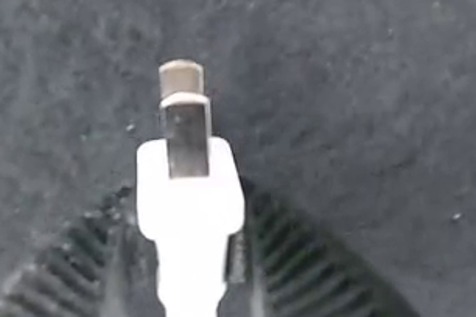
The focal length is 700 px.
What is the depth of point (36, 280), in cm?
9.9
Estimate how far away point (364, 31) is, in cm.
12.3
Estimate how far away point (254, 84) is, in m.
0.13
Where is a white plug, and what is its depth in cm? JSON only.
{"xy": [192, 184], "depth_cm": 11.3}
